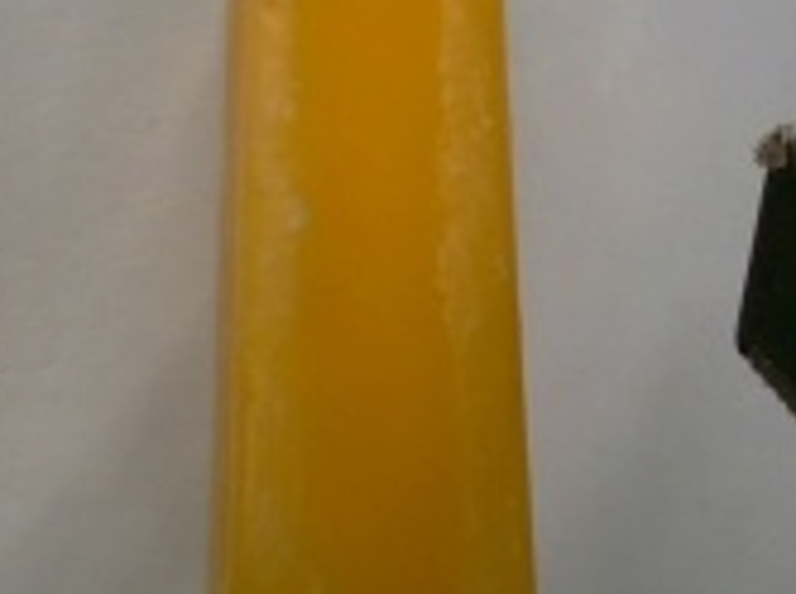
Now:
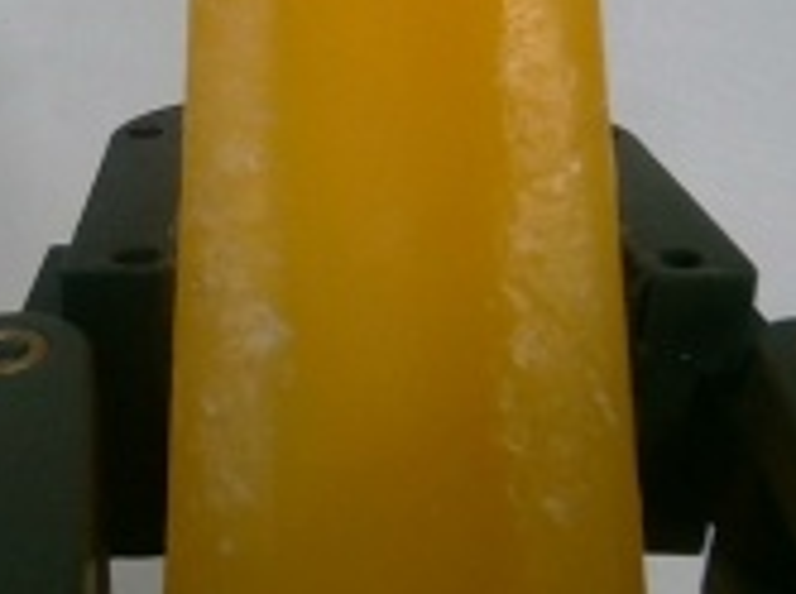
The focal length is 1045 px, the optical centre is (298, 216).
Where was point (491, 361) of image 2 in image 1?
moved
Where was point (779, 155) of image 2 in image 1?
out of view
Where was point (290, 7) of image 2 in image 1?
moved
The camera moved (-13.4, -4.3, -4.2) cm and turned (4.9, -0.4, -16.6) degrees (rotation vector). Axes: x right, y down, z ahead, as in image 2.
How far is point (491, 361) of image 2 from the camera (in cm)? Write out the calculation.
In image 1: it moved, so can't triangulate
Depth ≈ 7.1 cm
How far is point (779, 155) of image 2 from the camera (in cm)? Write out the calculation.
In image 1: out of view, so can't triangulate
Depth ≈ 23.8 cm
